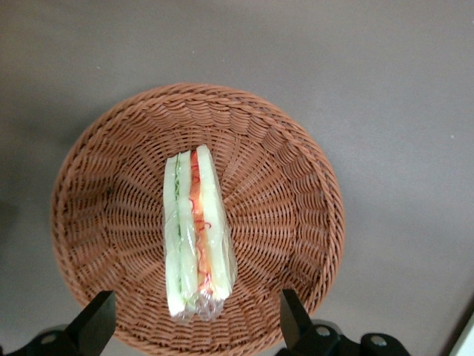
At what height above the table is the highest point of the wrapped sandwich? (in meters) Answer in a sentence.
Measured up from the table, the highest point of the wrapped sandwich is at 0.128m.

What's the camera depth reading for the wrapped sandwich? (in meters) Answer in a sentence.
The range from the camera to the wrapped sandwich is 0.224m.

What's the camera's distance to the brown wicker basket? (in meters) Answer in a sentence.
The z-distance from the camera to the brown wicker basket is 0.317m.

